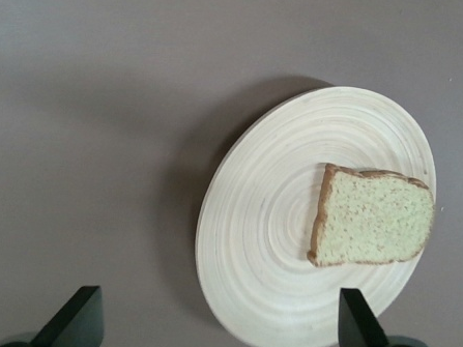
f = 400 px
(1) Along the direction of approach, how far does the bread at pixel (374, 218) lie ahead of the tips?
Solution: 0.300 meters
(2) What left-right shift would put the TCP in line with the bread at pixel (374, 218)?
Solution: Right 0.159 meters
(3) To center the gripper on the plate at pixel (276, 300), go left or right?
Solution: Right
(4) How far is the plate at pixel (276, 300) beyond where the jaws currently end, along the gripper axis?
Solution: 0.287 meters
